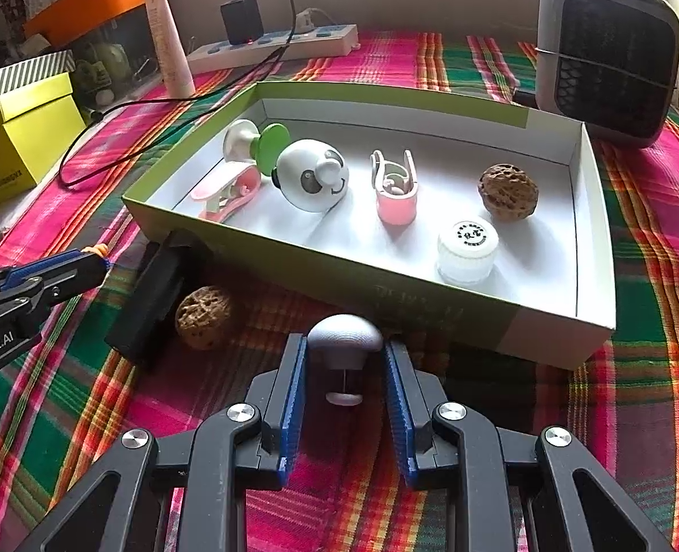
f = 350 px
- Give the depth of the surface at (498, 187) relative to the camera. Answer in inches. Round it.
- approx. 6 in
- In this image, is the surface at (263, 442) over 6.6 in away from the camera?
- no
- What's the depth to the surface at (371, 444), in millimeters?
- approx. 117 mm
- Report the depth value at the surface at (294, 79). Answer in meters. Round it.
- approx. 0.32 m
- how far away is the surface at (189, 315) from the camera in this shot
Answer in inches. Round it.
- approx. 5 in
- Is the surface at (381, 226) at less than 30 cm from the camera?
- yes
